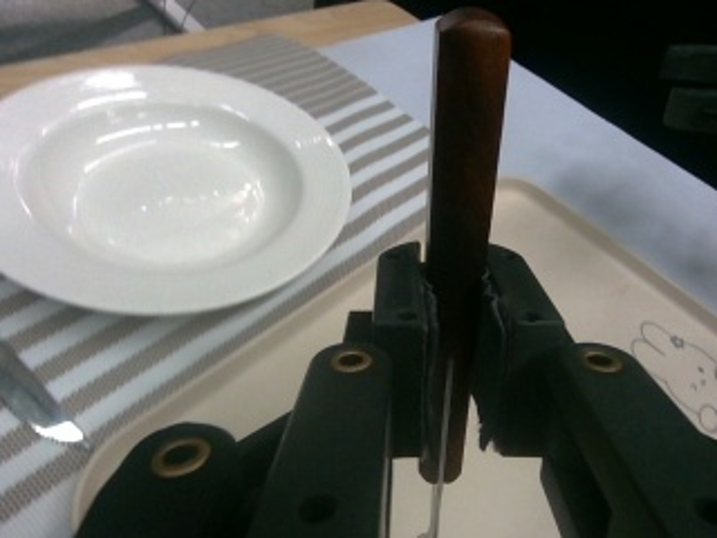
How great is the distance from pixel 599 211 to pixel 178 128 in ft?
1.169

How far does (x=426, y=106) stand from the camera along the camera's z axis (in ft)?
1.547

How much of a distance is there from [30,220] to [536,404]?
10.94 inches

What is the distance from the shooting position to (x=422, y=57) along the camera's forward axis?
53.7 centimetres

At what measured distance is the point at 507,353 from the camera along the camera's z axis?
2.96 inches

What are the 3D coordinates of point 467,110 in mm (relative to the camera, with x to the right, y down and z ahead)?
(17, -25, 75)

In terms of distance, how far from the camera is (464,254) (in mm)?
87

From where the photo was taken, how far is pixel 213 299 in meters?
0.247

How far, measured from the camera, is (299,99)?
16.98 inches

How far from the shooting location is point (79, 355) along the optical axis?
0.252m

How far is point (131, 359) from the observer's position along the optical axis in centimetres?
25.5

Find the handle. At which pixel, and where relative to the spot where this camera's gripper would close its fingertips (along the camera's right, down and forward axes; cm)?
(464, 169), offset (-0.2, -2.4, -3.3)

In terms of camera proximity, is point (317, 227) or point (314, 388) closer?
point (314, 388)

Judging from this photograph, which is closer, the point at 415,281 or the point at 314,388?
the point at 314,388

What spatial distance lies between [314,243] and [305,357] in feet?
0.214

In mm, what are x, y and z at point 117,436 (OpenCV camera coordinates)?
(-102, 72, 217)

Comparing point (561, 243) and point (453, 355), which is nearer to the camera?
point (453, 355)

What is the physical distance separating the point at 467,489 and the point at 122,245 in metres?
0.232
